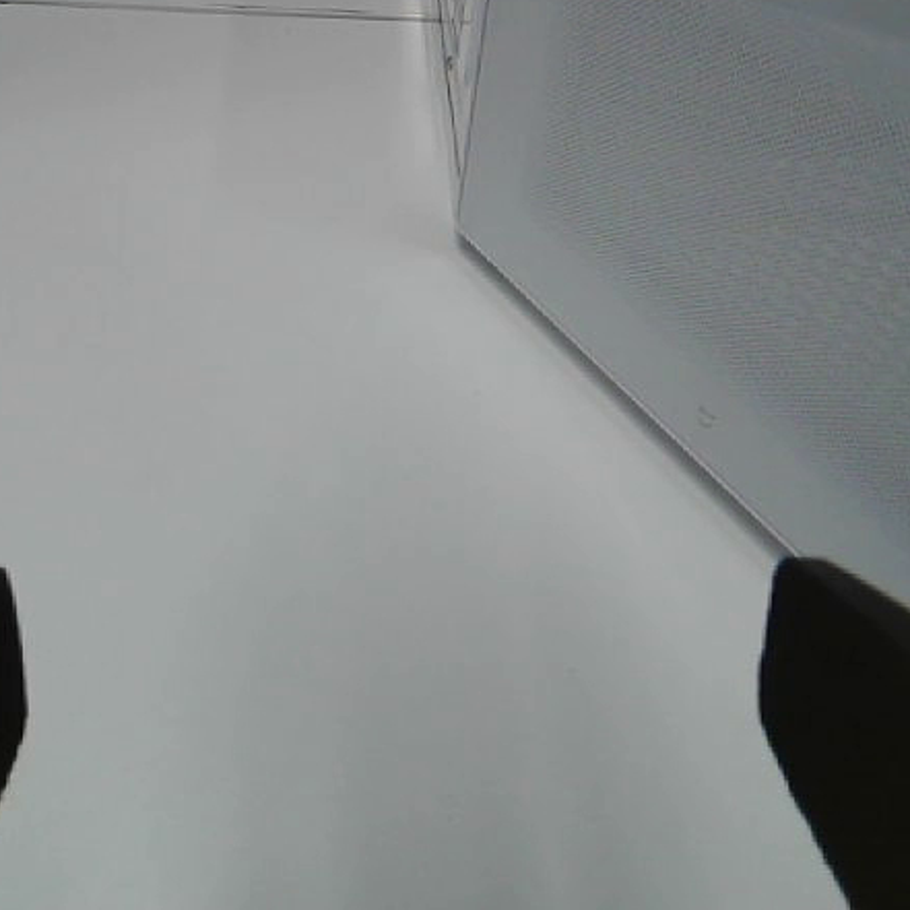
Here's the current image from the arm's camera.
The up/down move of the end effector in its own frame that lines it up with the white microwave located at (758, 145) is 0.019 m up.
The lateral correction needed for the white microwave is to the right.
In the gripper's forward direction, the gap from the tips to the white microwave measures 0.257 m.
